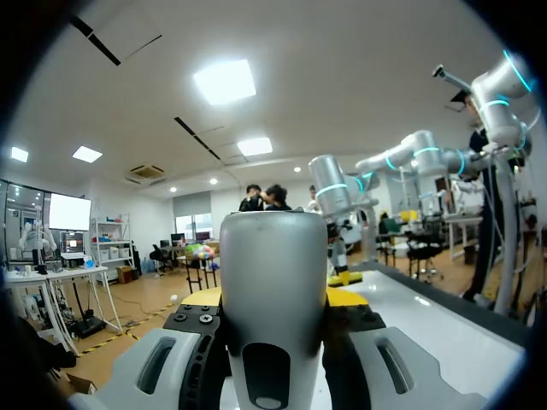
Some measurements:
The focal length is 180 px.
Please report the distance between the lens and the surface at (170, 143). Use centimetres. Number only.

256.6

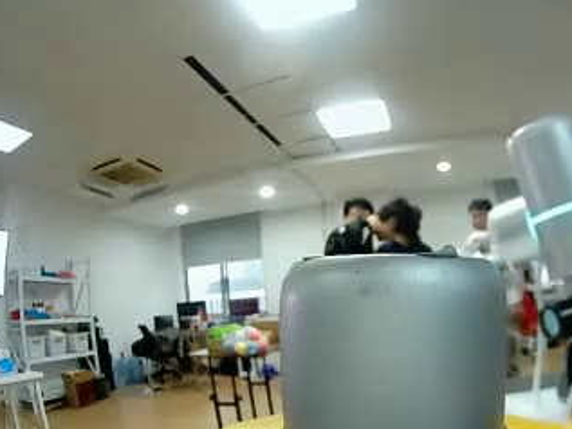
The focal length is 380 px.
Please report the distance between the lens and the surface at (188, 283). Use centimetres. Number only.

566.9

